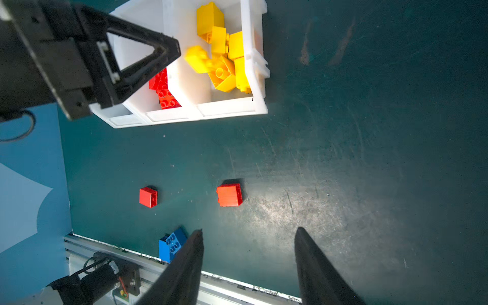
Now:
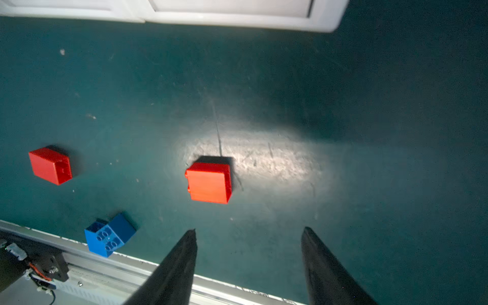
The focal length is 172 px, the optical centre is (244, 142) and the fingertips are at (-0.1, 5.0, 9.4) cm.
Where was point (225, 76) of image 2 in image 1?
[233, 136]
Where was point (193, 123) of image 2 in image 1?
[220, 162]
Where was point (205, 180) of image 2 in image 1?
[226, 192]
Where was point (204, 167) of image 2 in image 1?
[226, 185]
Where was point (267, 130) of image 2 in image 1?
[256, 160]
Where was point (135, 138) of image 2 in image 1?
[192, 175]
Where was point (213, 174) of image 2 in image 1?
[230, 187]
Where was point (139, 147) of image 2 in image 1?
[193, 180]
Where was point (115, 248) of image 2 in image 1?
[176, 250]
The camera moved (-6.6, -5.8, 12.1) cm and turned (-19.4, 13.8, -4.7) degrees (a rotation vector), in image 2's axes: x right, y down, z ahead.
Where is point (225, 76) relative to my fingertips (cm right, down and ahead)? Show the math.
Same point in image 1: (233, 136)
Lens distortion: small
Corrected for the turn = (233, 136) rotated by (19.4, -13.8, 4.7) degrees = (190, 70)
Shift in x = 190 − 225 = -35 px
Pixels from centre = 190 − 244 = -54 px
Depth = (focal length × move right − pixels from centre × move ahead) ÷ shift = (172 × (-6.6) − (-54) × 12.1) ÷ (-35) = (-1135.2 − (-653.4)) ÷ (-35) = -481.8 ÷ (-35) = 13.8 cm
Right of the camera ≈ -1.6 cm
Down from the camera ≈ -5.0 cm
Offset = (right, down, depth) − fingertips = (-1.6, -5.0, 13.8) − (-0.1, 5.0, 9.4) = (-1.5, -10.0, 4.4) cm
Between the fingers? no
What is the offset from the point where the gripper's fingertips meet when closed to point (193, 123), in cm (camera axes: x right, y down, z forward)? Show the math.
Same point in image 1: (220, 162)
Lens distortion: small, but non-square pixels can throw off triangulation
Depth ≈ 16.1 cm
Right of the camera = (x − centre x) × depth ÷ focal length = (193 − 244) × 16.1 ÷ 172 = -4.8 cm
Down from the camera = (y − centre y) × depth ÷ focal length = (123 − 142) × 16.1 ÷ 172 = -1.8 cm
Offset = (right, down, depth) − fingertips = (-4.8, -1.8, 16.1) − (-0.1, 5.0, 9.4) = (-4.7, -6.8, 6.7) cm
Between the fingers? no
